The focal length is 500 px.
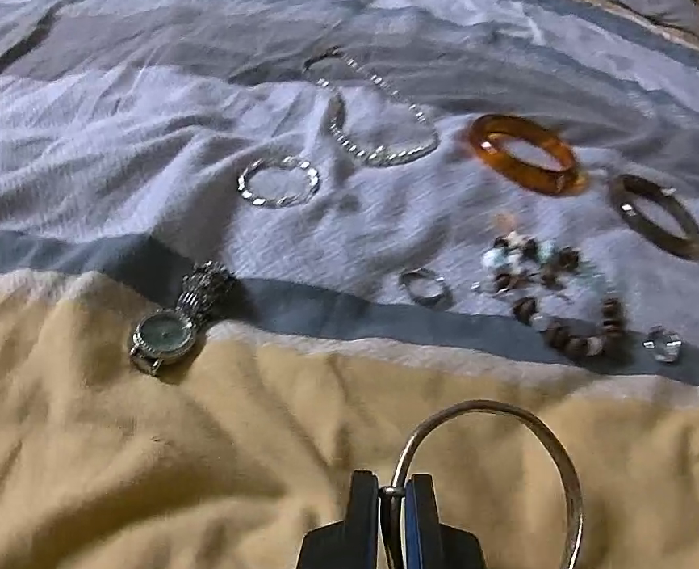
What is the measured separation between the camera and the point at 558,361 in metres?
0.19

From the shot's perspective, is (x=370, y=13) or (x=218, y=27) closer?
(x=218, y=27)

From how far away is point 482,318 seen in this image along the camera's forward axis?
20.1cm

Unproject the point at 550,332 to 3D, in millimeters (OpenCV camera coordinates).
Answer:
(84, 19, 195)

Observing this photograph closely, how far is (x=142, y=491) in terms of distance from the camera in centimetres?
13.1

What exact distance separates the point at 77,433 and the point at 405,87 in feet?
1.01

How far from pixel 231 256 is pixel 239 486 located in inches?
3.97

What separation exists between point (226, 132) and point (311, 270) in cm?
11.7

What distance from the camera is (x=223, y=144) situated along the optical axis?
258mm

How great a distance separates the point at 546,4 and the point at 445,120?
27.49 inches

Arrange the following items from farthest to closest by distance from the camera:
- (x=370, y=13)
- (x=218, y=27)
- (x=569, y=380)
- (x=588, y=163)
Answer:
1. (x=370, y=13)
2. (x=218, y=27)
3. (x=588, y=163)
4. (x=569, y=380)

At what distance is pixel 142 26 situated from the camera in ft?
1.28

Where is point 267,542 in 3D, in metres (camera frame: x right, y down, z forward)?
(-0.025, 0.072, 0.126)

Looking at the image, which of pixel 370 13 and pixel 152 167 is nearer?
pixel 152 167

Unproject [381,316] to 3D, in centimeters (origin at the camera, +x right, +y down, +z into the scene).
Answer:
(1.3, 1.3, 19.6)

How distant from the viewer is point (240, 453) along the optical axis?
5.75 inches

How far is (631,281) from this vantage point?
23.1cm

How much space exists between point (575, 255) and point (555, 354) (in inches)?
2.30

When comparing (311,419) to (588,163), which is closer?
(311,419)

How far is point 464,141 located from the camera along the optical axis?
0.978 ft

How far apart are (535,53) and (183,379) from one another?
504 mm

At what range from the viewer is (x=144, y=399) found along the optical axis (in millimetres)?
155

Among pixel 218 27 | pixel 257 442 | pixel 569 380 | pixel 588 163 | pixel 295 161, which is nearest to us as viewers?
pixel 257 442
